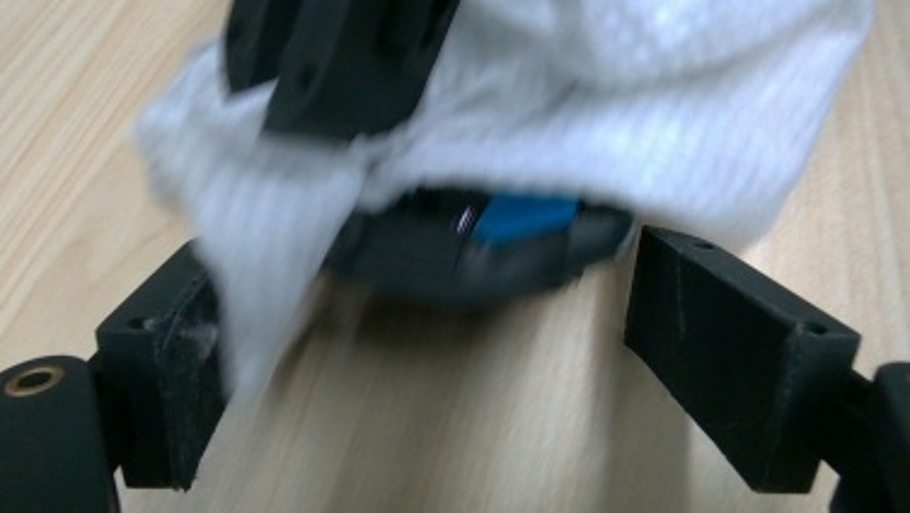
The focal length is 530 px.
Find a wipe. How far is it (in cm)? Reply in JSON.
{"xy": [647, 54], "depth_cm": 8.7}
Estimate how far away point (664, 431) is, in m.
0.10
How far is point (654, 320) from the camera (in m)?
0.08
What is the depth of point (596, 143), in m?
0.08
